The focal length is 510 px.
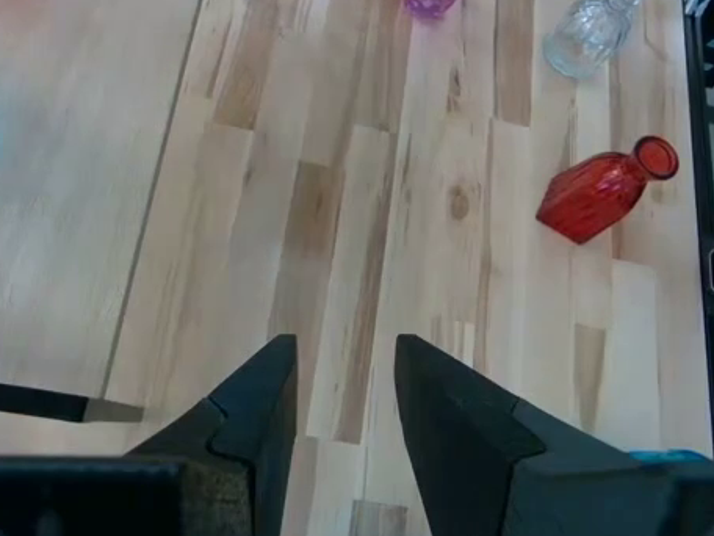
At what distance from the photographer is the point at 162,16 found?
29.3 centimetres

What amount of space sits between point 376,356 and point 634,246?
28.4 cm

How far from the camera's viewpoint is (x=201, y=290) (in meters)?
0.400

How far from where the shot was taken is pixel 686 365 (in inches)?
19.39

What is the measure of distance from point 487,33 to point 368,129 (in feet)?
0.602

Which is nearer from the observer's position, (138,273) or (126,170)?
(126,170)

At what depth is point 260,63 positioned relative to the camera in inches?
18.48

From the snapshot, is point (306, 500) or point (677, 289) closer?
point (306, 500)

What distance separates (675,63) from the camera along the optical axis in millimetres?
598

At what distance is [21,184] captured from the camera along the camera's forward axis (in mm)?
247

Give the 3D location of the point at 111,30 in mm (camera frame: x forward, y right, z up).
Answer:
(283, -143, 139)

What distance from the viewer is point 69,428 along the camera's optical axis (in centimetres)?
34.8

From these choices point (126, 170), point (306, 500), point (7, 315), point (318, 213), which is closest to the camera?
point (7, 315)

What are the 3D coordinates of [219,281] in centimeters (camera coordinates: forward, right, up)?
(40.6, -11.2, -1.1)

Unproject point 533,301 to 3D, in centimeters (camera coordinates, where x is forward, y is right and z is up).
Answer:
(47.1, 15.6, -3.0)

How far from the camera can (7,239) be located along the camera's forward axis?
238mm

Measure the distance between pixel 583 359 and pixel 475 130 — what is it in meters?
0.234

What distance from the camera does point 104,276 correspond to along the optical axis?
0.246m

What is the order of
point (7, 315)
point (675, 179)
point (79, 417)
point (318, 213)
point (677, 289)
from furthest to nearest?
point (675, 179) → point (677, 289) → point (318, 213) → point (7, 315) → point (79, 417)

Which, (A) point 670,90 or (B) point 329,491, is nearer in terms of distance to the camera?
(B) point 329,491

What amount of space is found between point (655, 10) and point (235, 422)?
727mm

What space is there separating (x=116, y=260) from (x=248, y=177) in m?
0.203

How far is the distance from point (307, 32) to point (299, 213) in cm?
19.0
